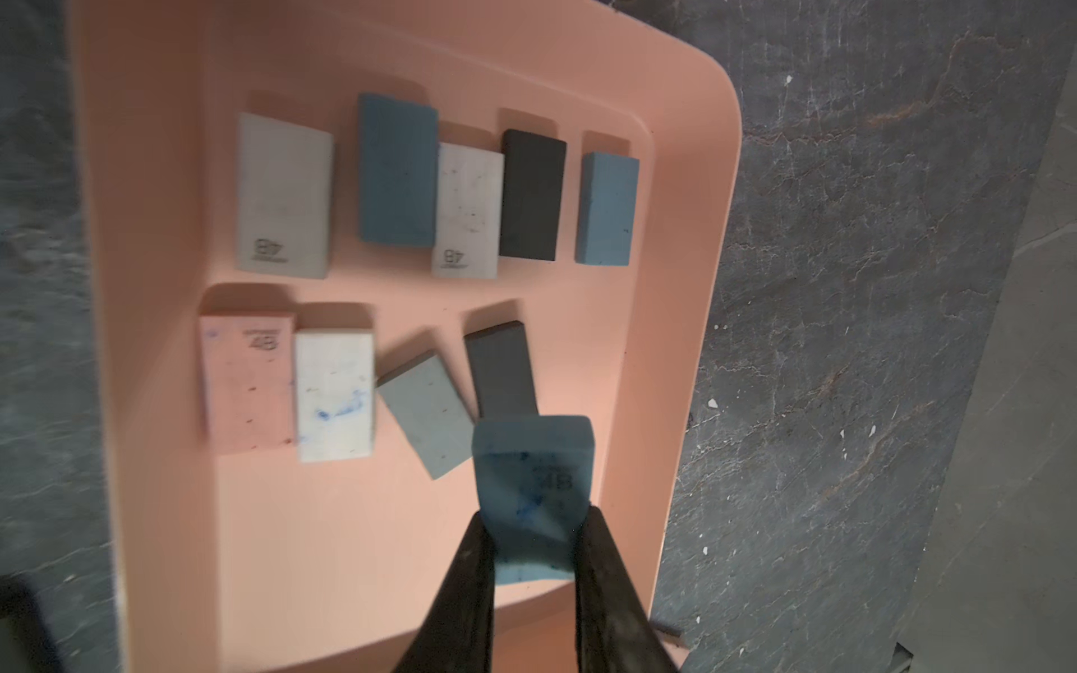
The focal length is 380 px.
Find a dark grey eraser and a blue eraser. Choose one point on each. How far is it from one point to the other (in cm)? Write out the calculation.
Dark grey eraser: pixel (501, 367), depth ≈ 14.9 cm
Blue eraser: pixel (533, 466), depth ≈ 7.6 cm
Offset across the image ≈ 1.7 cm
Depth offset = 14.9 - 7.6 = 7.3 cm
Total distance = √(offset across the image² + depth offset²) = √(1.7² + 7.3²) = 7.5 cm
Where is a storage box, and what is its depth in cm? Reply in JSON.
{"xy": [349, 553], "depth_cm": 15.3}
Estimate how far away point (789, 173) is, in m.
0.217
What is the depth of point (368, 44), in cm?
12.0
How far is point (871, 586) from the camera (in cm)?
38.1
